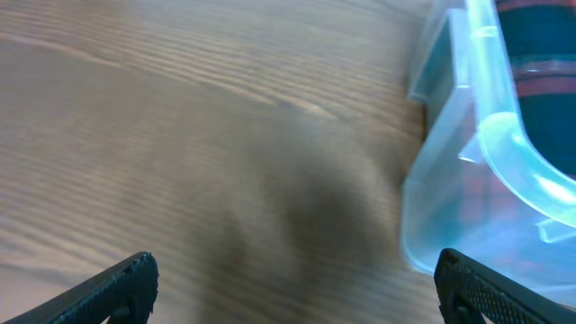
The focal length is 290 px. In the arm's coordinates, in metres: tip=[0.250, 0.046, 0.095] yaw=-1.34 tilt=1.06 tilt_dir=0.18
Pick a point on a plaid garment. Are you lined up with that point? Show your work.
Plaid garment: pixel (541, 41)
Going straight down, the gripper lands at: (272, 311)
Offset right in the image ~ 0.161 m
Offset up in the image ~ 0.144 m
Image right, in the arm's axes = (cos(yaw), sin(yaw)) = (cos(-1.34), sin(-1.34)) = (0.229, -0.973)
Image up, in the arm's axes = (-sin(yaw), cos(yaw)) = (0.973, 0.229)
Move = offset right * image right + offset up * image up = 0.161 * (0.229, -0.973) + 0.144 * (0.973, 0.229) = (0.177, -0.124) m
Target = tip + move = (0.250, 0.046) + (0.177, -0.124) = (0.427, -0.078) m
Distance to move = sqrt(0.177**2 + (-0.124)**2) = 0.216 m
Lined up (within 0.02 m)? 0.216 >= 0.02, so no
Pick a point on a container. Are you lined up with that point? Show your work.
Container: pixel (472, 151)
Going straight down, the gripper lands at: (272, 311)
Offset right in the image ~ 0.071 m
Offset up in the image ~ 0.042 m
Image right, in the arm's axes = (cos(yaw), sin(yaw)) = (cos(-1.34), sin(-1.34)) = (0.229, -0.973)
Image up, in the arm's axes = (-sin(yaw), cos(yaw)) = (0.973, 0.229)
Move = offset right * image right + offset up * image up = 0.071 * (0.229, -0.973) + 0.042 * (0.973, 0.229) = (0.057, -0.059) m
Target = tip + move = (0.250, 0.046) + (0.057, -0.059) = (0.307, -0.013) m
Distance to move = sqrt(0.057**2 + (-0.059)**2) = 0.082 m
Lined up (within 0.02 m)? 0.082 >= 0.02, so no
